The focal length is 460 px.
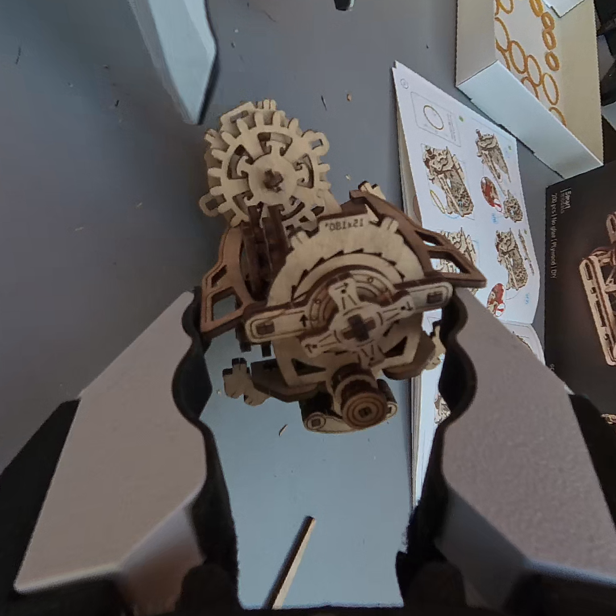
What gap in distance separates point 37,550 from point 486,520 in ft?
0.208

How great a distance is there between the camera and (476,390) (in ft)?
0.292

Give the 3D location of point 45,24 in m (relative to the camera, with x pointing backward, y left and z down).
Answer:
(-0.169, 0.090, -0.098)

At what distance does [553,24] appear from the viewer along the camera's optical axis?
0.445 m

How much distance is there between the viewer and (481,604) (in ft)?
0.222

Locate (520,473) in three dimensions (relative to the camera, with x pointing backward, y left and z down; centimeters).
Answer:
(-7.1, -3.5, 2.7)

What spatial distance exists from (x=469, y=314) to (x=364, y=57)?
215 millimetres

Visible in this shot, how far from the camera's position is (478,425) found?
0.081 m

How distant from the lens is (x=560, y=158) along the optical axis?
15.24 inches

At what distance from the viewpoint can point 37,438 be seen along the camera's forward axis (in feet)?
0.272

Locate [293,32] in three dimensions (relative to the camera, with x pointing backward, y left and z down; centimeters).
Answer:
(-24.0, 0.6, -14.0)

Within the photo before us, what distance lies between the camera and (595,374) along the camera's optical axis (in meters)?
0.311

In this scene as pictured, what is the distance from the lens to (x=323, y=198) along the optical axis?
173mm

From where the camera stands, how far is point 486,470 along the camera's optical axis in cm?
7.2
